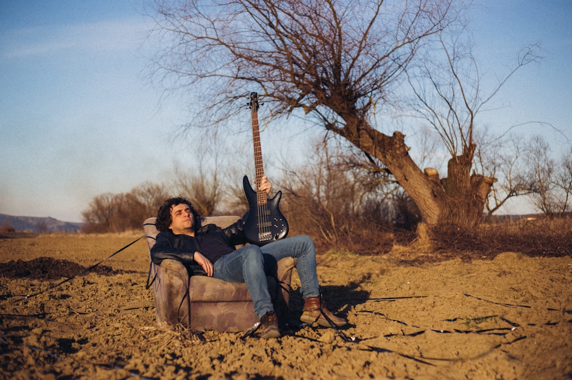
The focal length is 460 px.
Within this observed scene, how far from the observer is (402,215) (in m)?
12.9

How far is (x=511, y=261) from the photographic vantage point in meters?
7.30

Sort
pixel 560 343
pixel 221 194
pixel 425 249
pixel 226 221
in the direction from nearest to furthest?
pixel 560 343, pixel 226 221, pixel 425 249, pixel 221 194

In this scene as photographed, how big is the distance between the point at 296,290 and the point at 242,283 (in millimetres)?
2341

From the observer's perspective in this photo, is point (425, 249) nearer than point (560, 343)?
No

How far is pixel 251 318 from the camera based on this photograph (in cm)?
392

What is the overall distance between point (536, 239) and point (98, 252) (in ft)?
36.6

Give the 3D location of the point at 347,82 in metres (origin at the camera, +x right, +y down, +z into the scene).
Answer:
(1.27, -2.21, 9.41)

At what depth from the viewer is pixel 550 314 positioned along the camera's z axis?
400cm

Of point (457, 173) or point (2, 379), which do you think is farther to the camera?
point (457, 173)

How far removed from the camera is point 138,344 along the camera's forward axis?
3518 mm

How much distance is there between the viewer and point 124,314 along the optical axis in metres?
4.75

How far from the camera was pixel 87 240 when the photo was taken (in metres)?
18.6

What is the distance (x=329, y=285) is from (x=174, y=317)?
11.1ft

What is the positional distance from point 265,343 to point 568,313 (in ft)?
8.68

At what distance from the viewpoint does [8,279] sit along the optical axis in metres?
6.32

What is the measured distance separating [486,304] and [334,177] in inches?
299

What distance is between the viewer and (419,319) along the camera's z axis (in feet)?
14.1

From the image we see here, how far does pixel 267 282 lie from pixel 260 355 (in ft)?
2.83

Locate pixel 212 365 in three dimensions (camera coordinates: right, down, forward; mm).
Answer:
(-482, 1146, 2971)

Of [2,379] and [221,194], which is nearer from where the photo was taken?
[2,379]

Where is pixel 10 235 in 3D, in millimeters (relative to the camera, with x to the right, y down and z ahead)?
(-10905, 1805, 18062)

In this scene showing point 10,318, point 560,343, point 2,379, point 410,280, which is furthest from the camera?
point 410,280
